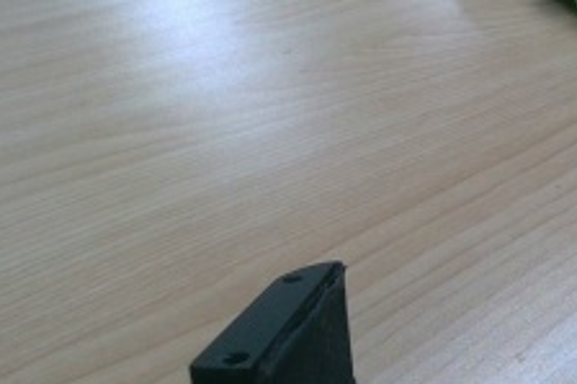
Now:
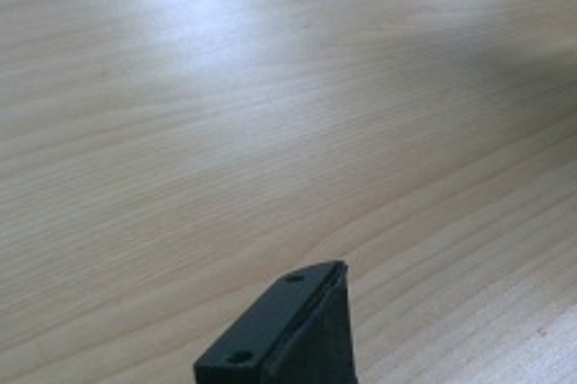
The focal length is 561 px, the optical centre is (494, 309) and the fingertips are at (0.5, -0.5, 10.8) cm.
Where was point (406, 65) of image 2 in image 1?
[387, 89]
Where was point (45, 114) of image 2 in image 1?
[24, 145]
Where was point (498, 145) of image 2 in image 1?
[477, 169]
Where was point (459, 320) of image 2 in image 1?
[437, 348]
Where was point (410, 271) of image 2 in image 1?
[389, 299]
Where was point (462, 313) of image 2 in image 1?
[440, 340]
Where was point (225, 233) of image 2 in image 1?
[205, 263]
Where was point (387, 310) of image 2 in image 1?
[366, 339]
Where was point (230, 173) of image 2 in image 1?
[211, 202]
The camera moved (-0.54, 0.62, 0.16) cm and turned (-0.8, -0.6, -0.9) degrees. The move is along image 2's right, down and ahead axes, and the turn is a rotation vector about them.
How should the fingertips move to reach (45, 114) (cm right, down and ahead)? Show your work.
In image 1: (24, 145)
Lens distortion: small
Corrected for the turn = (24, 145) rotated by (0.8, 0.6, 0.9) degrees = (35, 131)
Disparity in y = 131 − 114 = 17 px
Pixels from centre = 131 − 309 = -178 px
Depth = (focal length × move down − pixels from centre × move ahead) / disparity = (561 × 0.62 − (-178) × 0.16) / 17 = (347.82 − (-28.48)) / 17 = 376.3 / 17 = 22.1 cm
Right of the camera ≈ -17.9 cm
Down from the camera ≈ -7.8 cm
Offset = (right, down, depth) − fingertips = (-17.9, -7.8, 22.1) − (0.5, -0.5, 10.8) = (-18.4, -7.3, 11.3) cm
Between the fingers? no
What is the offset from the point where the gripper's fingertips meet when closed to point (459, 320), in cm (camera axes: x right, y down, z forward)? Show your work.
In image 1: (437, 348)
Lens distortion: small
Corrected for the turn = (437, 348) rotated by (0.8, 0.6, 0.9) degrees = (442, 339)
Disparity in y = 339 − 320 = 19 px
Pixels from centre = 339 − 309 = 30 px
Depth = (focal length × move down − pixels from centre × move ahead) / disparity = (561 × 0.62 − 30 × 0.16) / 19 = (347.82 − 4.8) / 19 = 343.02 / 19 = 18.1 cm
Right of the camera = (x − centre x) × depth / focal length = (459 − 494) × 18.1 / 561 = -1.1 cm
Down from the camera = (y − centre y) × depth / focal length = (320 − 309) × 18.1 / 561 = 0.4 cm
Offset = (right, down, depth) − fingertips = (-1.1, 0.4, 18.1) − (0.5, -0.5, 10.8) = (-1.6, 0.9, 7.3) cm
Between the fingers? no
